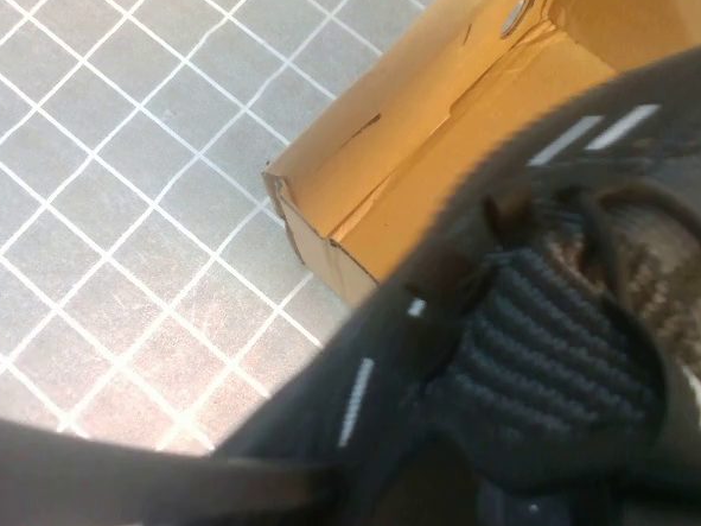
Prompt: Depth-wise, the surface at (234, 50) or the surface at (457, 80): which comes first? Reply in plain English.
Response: The surface at (457, 80) is closer to the camera.

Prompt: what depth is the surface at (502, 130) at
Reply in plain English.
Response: Maybe 40.8 cm.

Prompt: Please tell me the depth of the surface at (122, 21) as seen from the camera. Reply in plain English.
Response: Depth: 44.3 cm.

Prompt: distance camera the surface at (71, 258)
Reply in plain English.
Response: Roughly 40.6 cm.

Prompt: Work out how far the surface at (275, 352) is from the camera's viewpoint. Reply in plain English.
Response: Estimated at 38.8 cm.

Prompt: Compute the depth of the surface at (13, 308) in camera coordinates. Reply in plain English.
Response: It's about 40.0 cm away.

